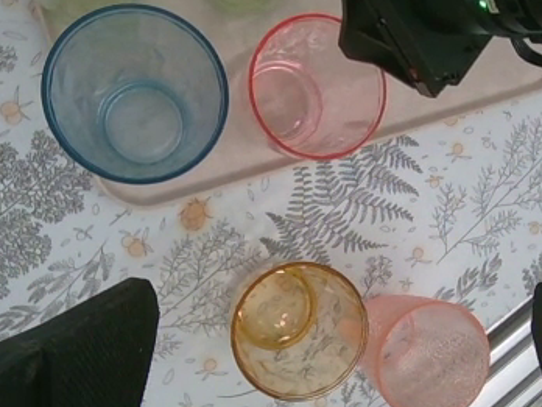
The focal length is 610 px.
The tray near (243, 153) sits 44 cm from the camera.
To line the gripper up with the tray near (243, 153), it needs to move 7 cm left.
